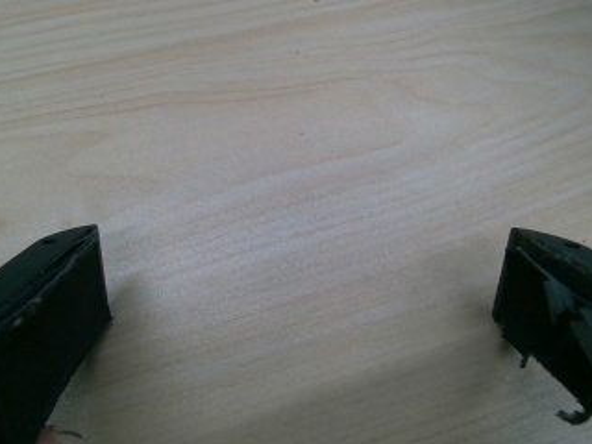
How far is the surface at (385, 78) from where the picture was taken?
16.9 centimetres

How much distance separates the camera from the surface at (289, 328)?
12.7 centimetres

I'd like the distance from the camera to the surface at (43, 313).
7.0 centimetres

